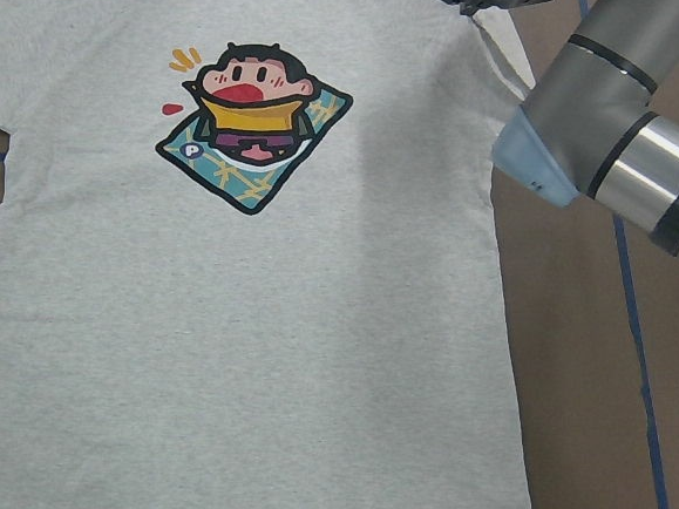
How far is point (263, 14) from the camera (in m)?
0.968
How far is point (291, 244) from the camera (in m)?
0.861
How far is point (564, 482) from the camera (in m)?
0.785
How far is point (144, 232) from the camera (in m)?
0.865
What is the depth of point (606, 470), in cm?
78.7
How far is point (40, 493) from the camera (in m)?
0.765
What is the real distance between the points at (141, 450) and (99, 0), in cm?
52.7
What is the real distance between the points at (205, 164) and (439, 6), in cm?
33.3
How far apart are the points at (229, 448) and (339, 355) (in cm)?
14.2
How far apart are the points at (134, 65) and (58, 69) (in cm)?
8.6
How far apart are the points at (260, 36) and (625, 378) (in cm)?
54.1
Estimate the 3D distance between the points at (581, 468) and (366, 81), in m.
0.466
